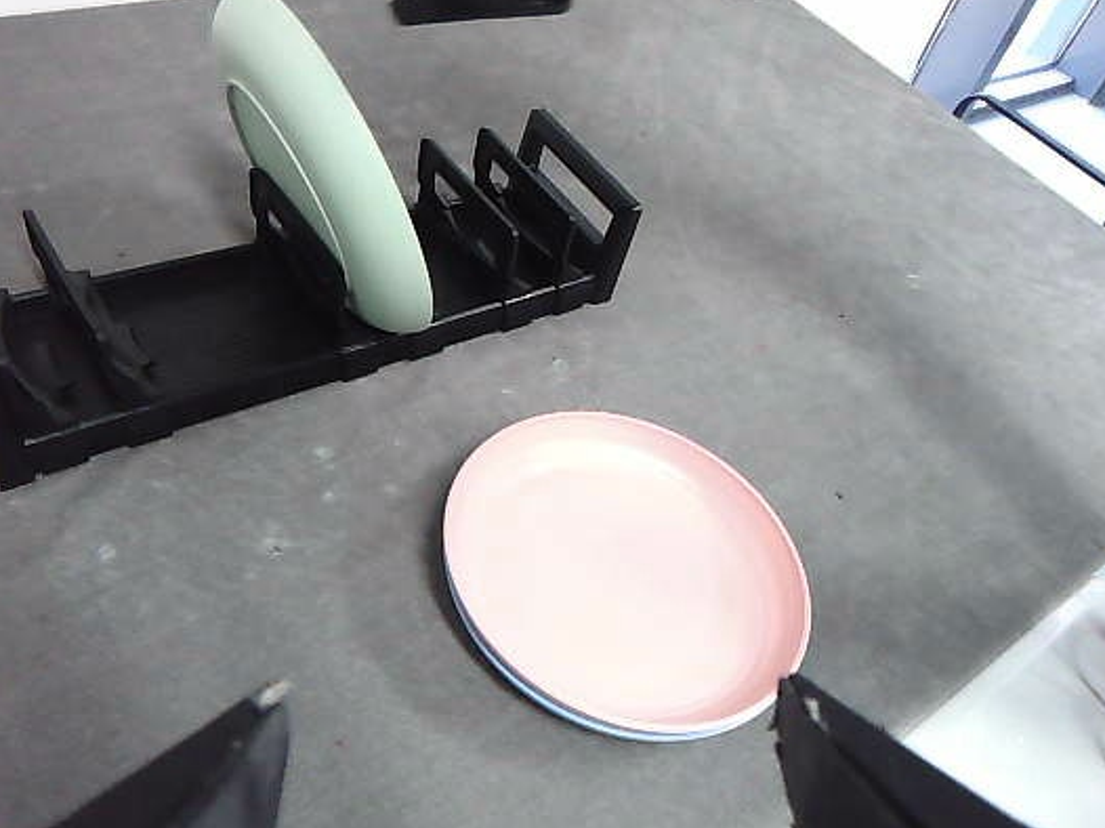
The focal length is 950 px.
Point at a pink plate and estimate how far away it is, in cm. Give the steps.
Location: (629, 574)
Opposite edges: (454, 481), (797, 664)
Size in pixels = sqrt((797 - 454)^2 + (664 - 481)^2) = 389 px
Physical size ≈ 20.2 cm
Distance from the camera = focal length * physical size / size in pixels = 950 * 20.2 / 389 = 49.3 cm
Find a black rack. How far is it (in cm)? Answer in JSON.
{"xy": [78, 368], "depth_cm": 52.1}
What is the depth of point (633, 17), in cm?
97.7
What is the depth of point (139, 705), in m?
0.425
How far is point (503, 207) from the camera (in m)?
0.683
